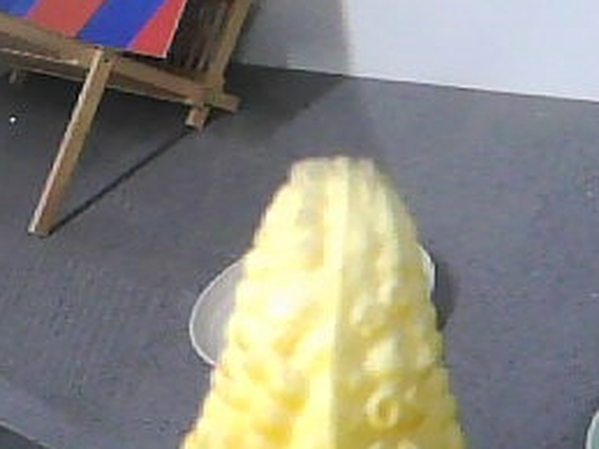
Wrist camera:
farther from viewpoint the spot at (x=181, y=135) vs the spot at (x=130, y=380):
the spot at (x=181, y=135)
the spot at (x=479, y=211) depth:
100 centimetres
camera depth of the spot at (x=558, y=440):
73 centimetres
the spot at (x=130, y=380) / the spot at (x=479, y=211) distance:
33 centimetres
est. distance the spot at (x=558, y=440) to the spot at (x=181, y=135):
69 centimetres
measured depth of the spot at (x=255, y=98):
134 centimetres
